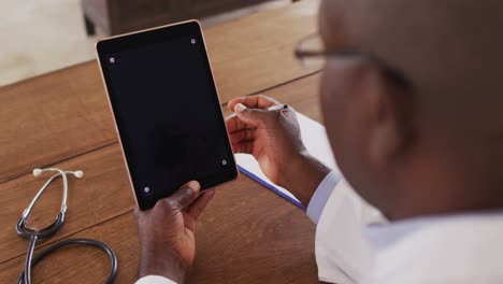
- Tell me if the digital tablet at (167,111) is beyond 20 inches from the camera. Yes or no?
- yes
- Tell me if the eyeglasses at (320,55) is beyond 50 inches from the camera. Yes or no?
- no
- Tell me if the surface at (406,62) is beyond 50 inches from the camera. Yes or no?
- no
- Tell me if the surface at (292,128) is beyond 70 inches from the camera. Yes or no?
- no
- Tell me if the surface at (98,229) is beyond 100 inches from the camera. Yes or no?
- no
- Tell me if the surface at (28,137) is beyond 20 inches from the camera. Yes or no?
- yes
